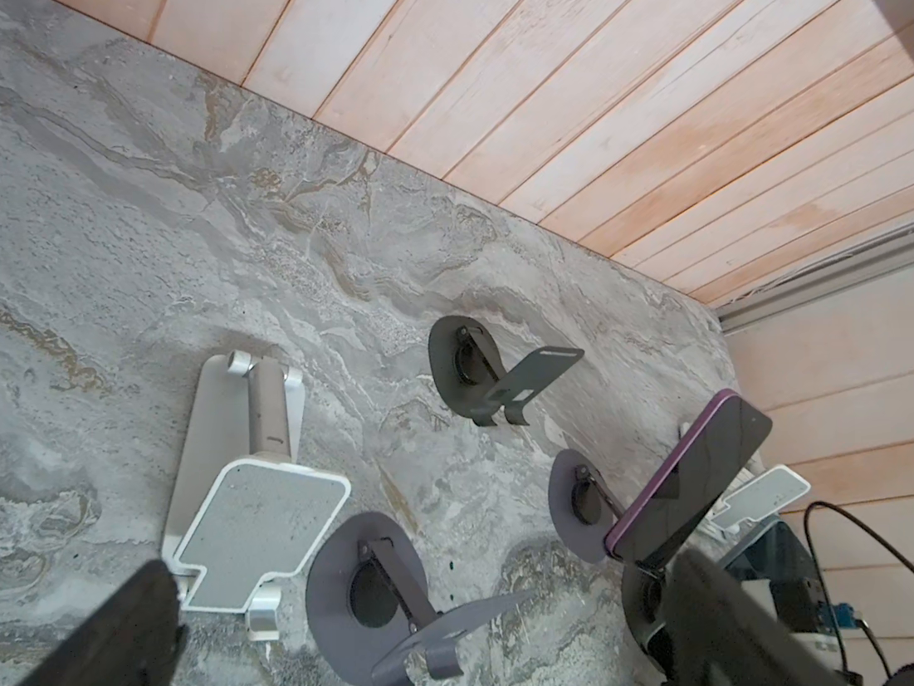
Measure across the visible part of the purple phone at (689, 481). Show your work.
Real size: about 14.5 cm
Edges: (627, 562), (750, 404)
Apparent size = sqrt((750 - 627)^2 + (562 - 404)^2) = 200 px
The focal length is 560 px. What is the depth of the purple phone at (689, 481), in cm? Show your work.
Depth = focal length * real size / apparent size = 560 * 14.5 / 200 = 40.6 cm
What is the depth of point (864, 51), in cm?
48.3
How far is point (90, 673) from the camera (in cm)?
7.0
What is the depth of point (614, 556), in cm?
42.2
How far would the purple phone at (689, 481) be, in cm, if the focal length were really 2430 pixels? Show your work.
Depth = focal length * real size / apparent size = 2430 * 14.5 / 200 = 176.2 cm
